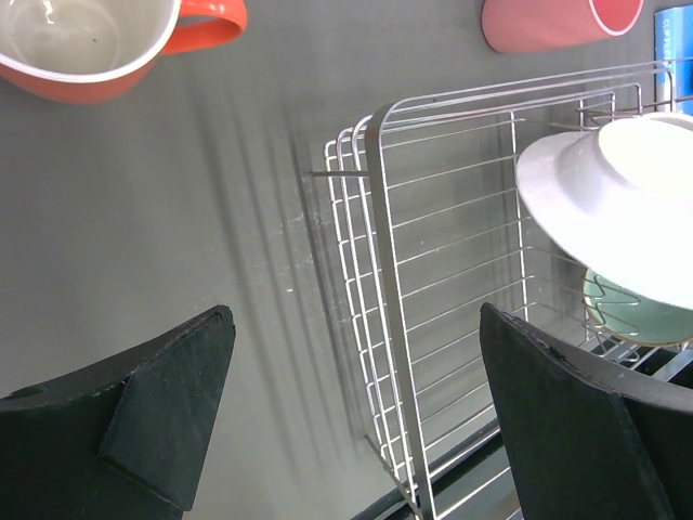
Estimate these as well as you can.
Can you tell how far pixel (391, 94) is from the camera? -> around 341 mm
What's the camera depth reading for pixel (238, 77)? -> around 278 mm
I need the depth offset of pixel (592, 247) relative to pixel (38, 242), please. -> around 81 mm
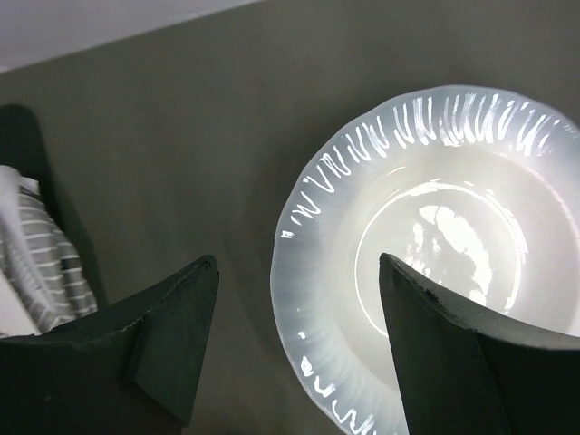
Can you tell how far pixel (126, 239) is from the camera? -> around 223 mm
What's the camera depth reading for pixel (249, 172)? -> around 226 mm
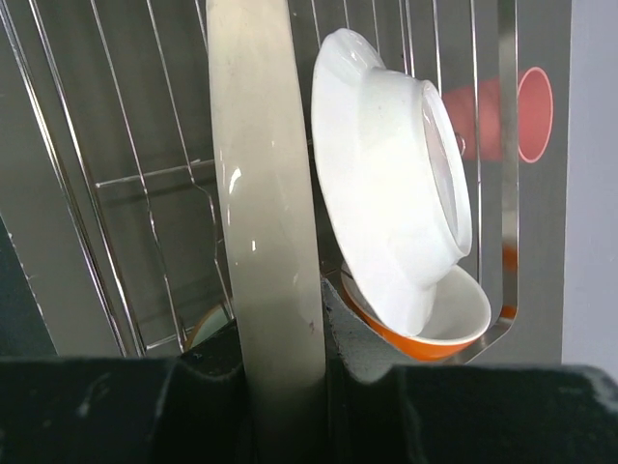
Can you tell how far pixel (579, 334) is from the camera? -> around 668 mm
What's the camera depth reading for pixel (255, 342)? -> around 73 mm
